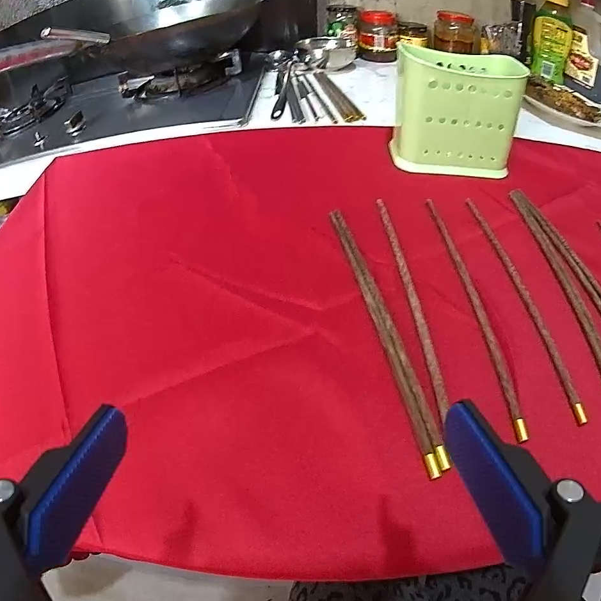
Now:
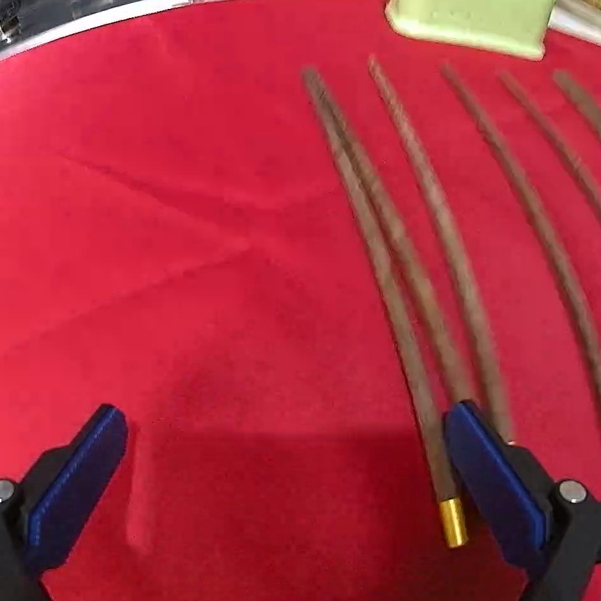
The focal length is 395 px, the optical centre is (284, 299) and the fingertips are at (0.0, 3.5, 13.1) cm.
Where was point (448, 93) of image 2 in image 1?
[431, 223]
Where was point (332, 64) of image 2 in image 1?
[349, 197]
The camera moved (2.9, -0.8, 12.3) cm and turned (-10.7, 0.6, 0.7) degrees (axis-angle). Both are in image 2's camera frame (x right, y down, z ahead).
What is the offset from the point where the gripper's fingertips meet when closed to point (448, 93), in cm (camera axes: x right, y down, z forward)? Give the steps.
Match in image 1: (431, 223)
Lens distortion: too large to triangulate
Estimated depth ≈ 20.6 cm
Right of the camera ≈ 10.2 cm
Down from the camera ≈ -12.9 cm
Offset = (right, down, depth) - fingertips = (10.2, -12.9, 20.6) - (0.0, 3.5, 13.1) = (10.2, -16.4, 7.5) cm
Between the fingers? no
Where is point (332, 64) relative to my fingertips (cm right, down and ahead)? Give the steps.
Match in image 1: (349, 197)
Lens distortion: too large to triangulate
Estimated depth ≈ 22.6 cm
Right of the camera ≈ 3.2 cm
Down from the camera ≈ -15.5 cm
Offset = (right, down, depth) - fingertips = (3.2, -15.5, 22.6) - (0.0, 3.5, 13.1) = (3.2, -19.0, 9.5) cm
Between the fingers? no
